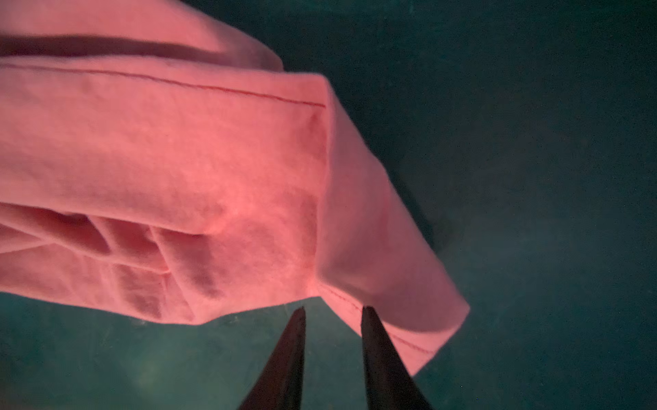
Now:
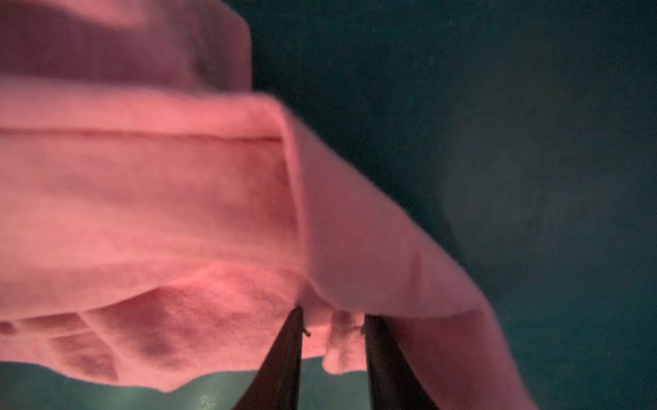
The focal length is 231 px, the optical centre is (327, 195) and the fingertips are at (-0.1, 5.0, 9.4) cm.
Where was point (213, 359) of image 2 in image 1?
[239, 293]
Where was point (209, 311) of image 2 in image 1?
[238, 259]
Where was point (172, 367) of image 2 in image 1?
[211, 295]
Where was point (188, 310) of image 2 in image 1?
[225, 256]
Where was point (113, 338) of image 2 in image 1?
[176, 265]
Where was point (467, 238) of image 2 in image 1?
[420, 201]
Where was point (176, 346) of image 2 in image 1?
[215, 280]
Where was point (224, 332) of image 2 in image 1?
[248, 274]
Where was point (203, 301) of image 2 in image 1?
[235, 251]
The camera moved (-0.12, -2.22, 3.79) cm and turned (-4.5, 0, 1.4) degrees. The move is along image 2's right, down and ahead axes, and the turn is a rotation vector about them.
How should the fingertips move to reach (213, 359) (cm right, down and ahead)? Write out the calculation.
Same point in image 1: (239, 293)
Lens distortion: small
Without the rotation = (239, 293) rotated by (4.5, 0, -1.4) degrees = (244, 274)
Disparity in y = 274 − 359 = -85 px
Pixels from centre = 274 − 195 = 79 px
Depth = (focal length × move down − pixels from centre × move ahead) / disparity = (231 × (-2.22) − 79 × 3.79) / (-85) = (-512.82 − 299.41) / (-85) = -812.23 / (-85) = 9.6 cm
Right of the camera ≈ -4.7 cm
Down from the camera ≈ 6.4 cm
Offset = (right, down, depth) − fingertips = (-4.7, 6.4, 9.6) − (-0.1, 5.0, 9.4) = (-4.6, 1.4, 0.2) cm
Is that point where the fingertips would close? maybe
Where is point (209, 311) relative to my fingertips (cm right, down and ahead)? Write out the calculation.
Same point in image 1: (238, 259)
Lens distortion: small
Without the rotation = (238, 259) rotated by (4.5, 0, -1.4) degrees = (241, 242)
Disparity in y = 242 − 311 = -69 px
Pixels from centre = 242 − 195 = 47 px
Depth = (focal length × move down − pixels from centre × move ahead) / disparity = (231 × (-2.22) − 47 × 3.79) / (-69) = (-512.82 − 178.13) / (-69) = -690.95 / (-69) = 10.0 cm
Right of the camera ≈ -5.1 cm
Down from the camera ≈ 4.8 cm
Offset = (right, down, depth) − fingertips = (-5.1, 4.8, 10.0) − (-0.1, 5.0, 9.4) = (-5.0, -0.2, 0.6) cm
Is that point where the fingertips would close? no
